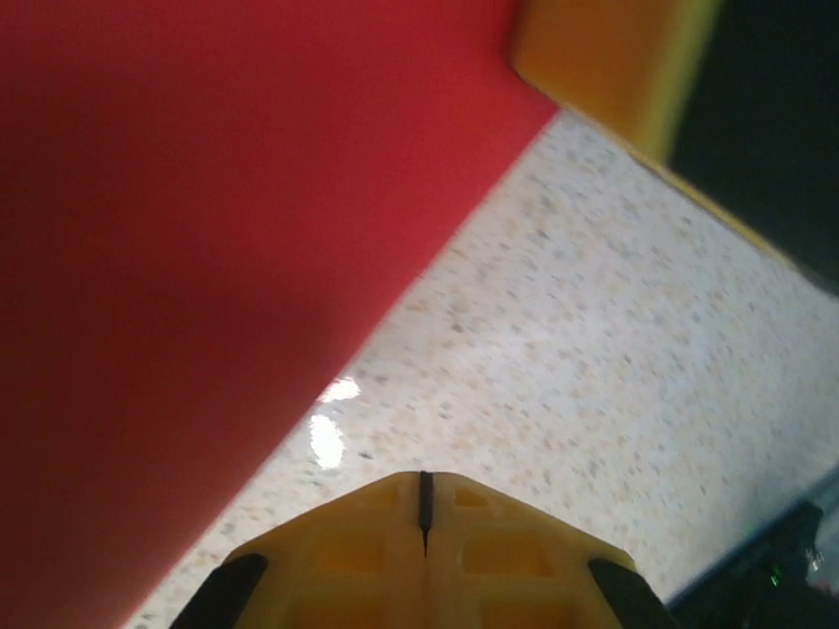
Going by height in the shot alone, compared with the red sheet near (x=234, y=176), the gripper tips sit lower.
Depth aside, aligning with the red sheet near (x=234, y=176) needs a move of 4 centimeters to the left and 5 centimeters up.
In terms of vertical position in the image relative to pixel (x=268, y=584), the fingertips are further up.
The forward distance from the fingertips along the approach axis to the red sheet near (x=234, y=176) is 3 centimeters.
